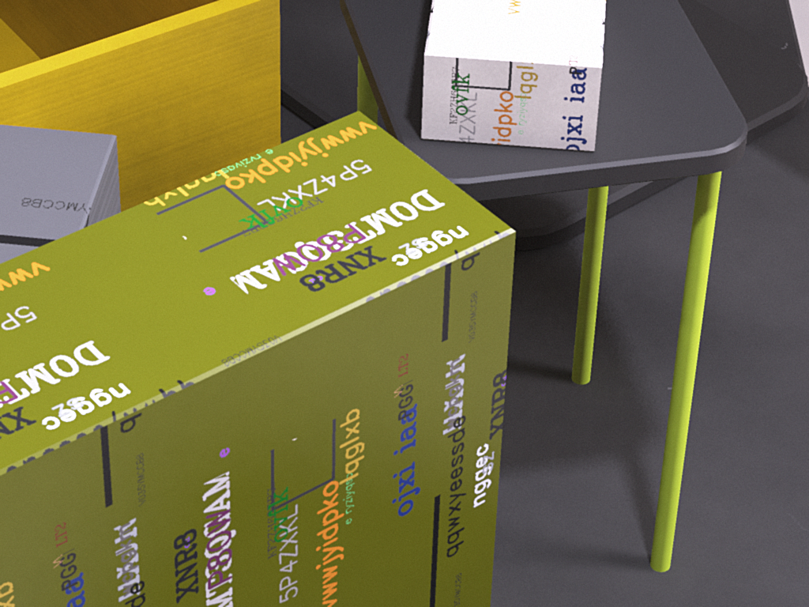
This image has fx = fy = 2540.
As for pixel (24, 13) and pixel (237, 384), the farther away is pixel (24, 13).
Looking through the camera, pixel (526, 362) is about 861 mm away.
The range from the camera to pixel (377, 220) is 586 mm.
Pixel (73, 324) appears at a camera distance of 554 mm.
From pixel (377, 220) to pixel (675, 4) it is 179 mm.
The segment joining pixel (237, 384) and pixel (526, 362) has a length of 321 mm.
